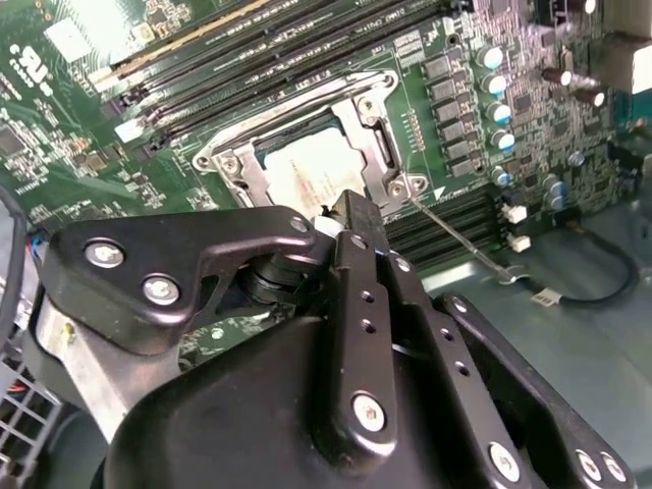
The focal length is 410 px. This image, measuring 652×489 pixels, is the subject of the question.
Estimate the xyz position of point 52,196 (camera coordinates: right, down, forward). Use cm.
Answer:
(-13.4, -2.3, 19.7)

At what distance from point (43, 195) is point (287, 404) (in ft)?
0.628

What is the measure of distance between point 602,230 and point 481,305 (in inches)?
3.10

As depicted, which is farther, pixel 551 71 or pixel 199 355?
pixel 199 355

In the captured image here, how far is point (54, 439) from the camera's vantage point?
252 millimetres

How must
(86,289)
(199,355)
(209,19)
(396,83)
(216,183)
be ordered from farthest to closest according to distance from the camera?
(199,355) → (216,183) → (396,83) → (209,19) → (86,289)

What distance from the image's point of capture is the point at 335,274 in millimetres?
99

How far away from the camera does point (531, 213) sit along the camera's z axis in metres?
0.228

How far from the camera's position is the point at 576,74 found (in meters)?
0.187

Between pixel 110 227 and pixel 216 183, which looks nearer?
pixel 110 227

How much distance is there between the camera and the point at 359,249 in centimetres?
11.4

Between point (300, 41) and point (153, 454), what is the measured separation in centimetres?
16.0

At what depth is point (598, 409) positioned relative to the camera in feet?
0.519

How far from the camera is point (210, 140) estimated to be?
187mm

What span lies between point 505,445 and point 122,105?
173 mm

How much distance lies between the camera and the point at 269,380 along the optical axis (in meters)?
0.068

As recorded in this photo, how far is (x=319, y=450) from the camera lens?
6.1 centimetres

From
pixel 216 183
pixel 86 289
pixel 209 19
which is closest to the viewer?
pixel 86 289

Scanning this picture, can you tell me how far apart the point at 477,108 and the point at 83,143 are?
0.184m

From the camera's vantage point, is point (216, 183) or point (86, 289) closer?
point (86, 289)

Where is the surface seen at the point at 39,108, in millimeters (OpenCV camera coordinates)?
(-124, -58, 174)

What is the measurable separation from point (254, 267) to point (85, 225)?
0.043 m

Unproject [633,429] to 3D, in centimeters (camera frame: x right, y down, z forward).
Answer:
(11.4, 6.9, 14.8)
